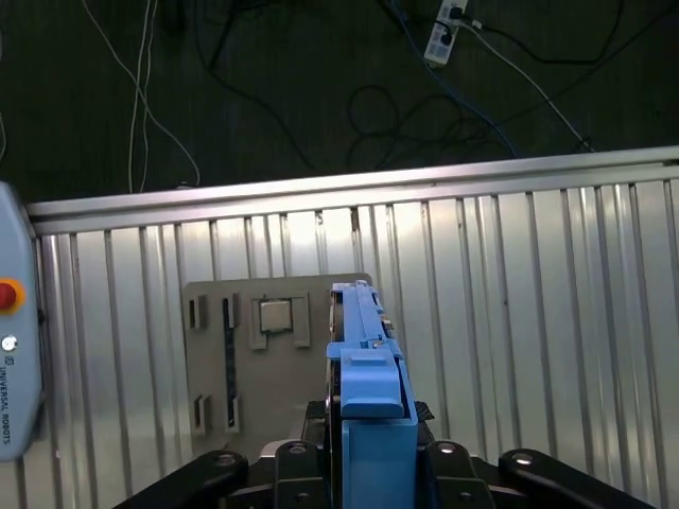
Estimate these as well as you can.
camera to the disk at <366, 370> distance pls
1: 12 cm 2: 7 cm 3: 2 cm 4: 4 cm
1
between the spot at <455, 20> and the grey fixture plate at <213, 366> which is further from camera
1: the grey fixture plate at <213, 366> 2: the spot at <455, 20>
2
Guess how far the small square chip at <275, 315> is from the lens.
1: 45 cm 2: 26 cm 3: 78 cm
1
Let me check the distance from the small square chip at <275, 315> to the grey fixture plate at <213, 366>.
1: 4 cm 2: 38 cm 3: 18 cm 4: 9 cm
4
